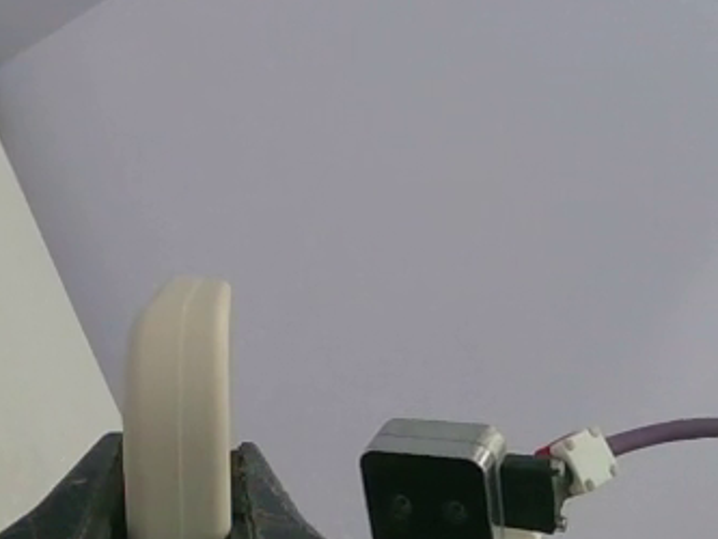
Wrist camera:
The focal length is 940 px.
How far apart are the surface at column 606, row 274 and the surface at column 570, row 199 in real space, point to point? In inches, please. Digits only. 2.8
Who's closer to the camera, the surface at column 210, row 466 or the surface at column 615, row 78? surface at column 210, row 466
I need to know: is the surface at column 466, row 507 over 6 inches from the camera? yes
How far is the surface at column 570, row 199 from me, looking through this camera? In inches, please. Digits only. 32.7
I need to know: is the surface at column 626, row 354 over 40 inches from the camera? no
